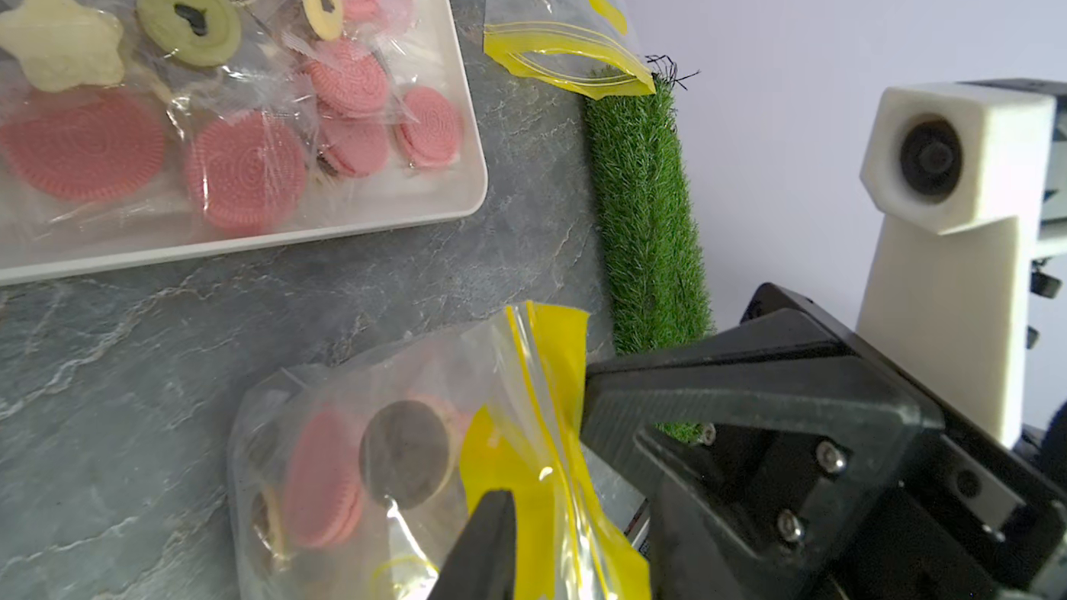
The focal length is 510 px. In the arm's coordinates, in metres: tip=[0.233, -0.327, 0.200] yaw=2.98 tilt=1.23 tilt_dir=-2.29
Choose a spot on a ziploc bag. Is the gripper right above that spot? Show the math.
Ziploc bag: at (558, 30)
Spot straight below the gripper: (155, 506)
Gap right in the picture: about 0.153 m
Gap up in the picture: about 0.310 m
Picture right, in the arm's axes = (cos(yaw), sin(yaw)) = (cos(2.98), sin(2.98)) = (-0.987, 0.161)
Picture up, in the arm's axes = (-sin(yaw), cos(yaw)) = (-0.161, -0.987)
Move = gap right * picture right + gap up * picture up = 0.153 * (-0.987, 0.161) + 0.310 * (-0.161, -0.987) = (-0.201, -0.281) m
Target = tip + move = (0.233, -0.327) + (-0.201, -0.281) = (0.032, -0.608) m
Distance to move = sqrt((-0.201)^2 + (-0.281)^2) = 0.345 m
Lined up (within 0.02 m)? 0.345 >= 0.02, so no
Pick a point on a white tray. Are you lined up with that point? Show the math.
White tray: at (421, 202)
Spot straight below the gripper: (155, 506)
Gap right in the picture: about 0.082 m
Gap up in the picture: about 0.148 m
Picture right, in the arm's axes = (cos(yaw), sin(yaw)) = (cos(2.98), sin(2.98)) = (-0.987, 0.161)
Picture up, in the arm's axes = (-sin(yaw), cos(yaw)) = (-0.161, -0.987)
Move = gap right * picture right + gap up * picture up = 0.082 * (-0.987, 0.161) + 0.148 * (-0.161, -0.987) = (-0.105, -0.133) m
Target = tip + move = (0.233, -0.327) + (-0.105, -0.133) = (0.128, -0.460) m
Distance to move = sqrt((-0.105)^2 + (-0.133)^2) = 0.169 m
Lined up (within 0.02 m)? 0.169 >= 0.02, so no
